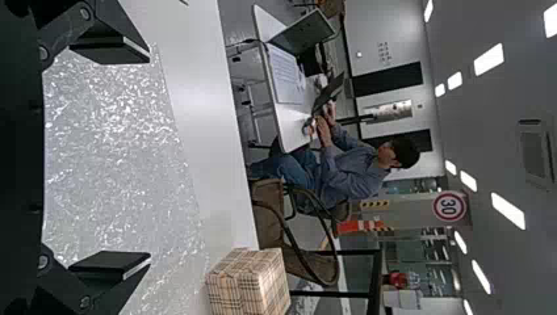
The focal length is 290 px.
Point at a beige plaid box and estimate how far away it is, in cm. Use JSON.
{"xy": [246, 278], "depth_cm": 40.8}
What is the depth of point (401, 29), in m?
7.492
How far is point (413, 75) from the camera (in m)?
7.619
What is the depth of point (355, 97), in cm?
812.4
